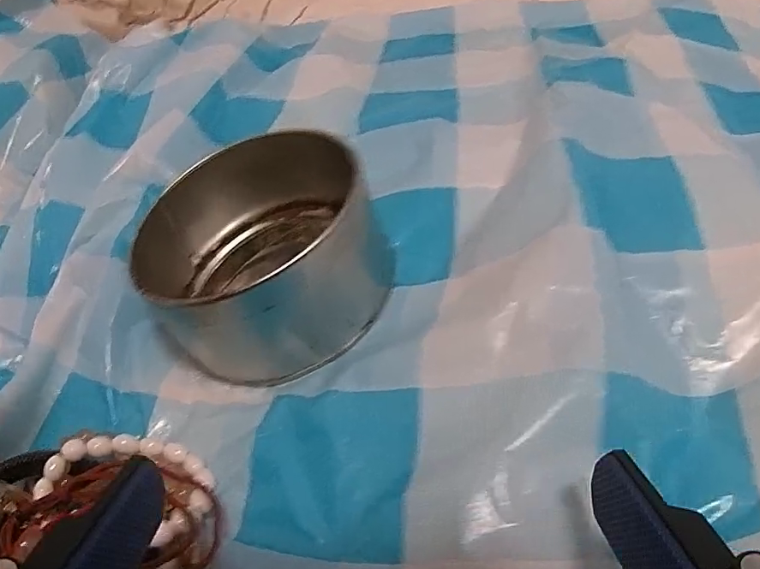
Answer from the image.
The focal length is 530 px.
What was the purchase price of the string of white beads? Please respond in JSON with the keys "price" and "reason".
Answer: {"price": null, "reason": "The price cannot be determined from the photo."}
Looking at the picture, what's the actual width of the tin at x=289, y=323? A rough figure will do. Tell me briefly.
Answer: Best guess: 0.08 meters.
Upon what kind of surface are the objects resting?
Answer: A blue and white checked plastic cloth
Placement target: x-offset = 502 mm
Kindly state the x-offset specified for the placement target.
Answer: 502 mm
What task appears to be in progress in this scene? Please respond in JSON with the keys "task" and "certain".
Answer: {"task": "possibly approaching or handling the round metal container or the beaded jewellery", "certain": false}
